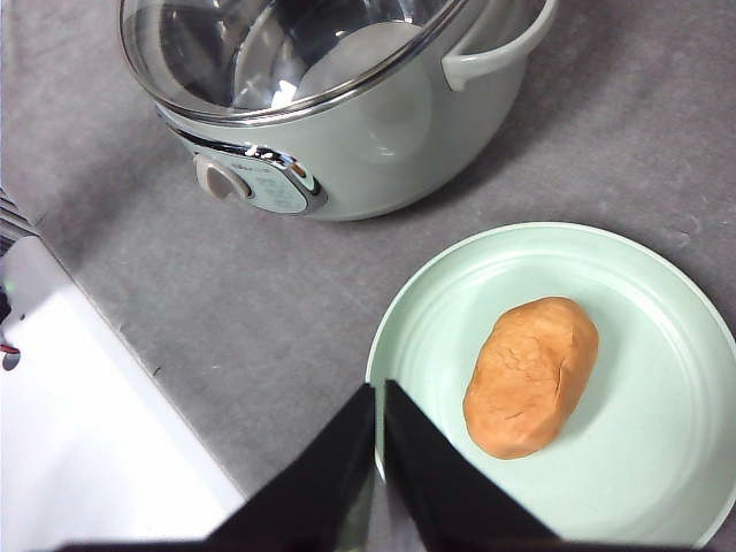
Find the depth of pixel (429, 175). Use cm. Estimated at 33 cm.
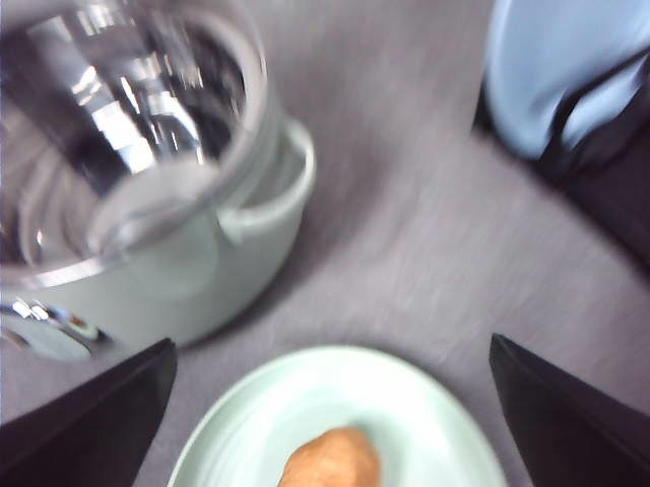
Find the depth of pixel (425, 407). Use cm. Estimated at 29 cm.
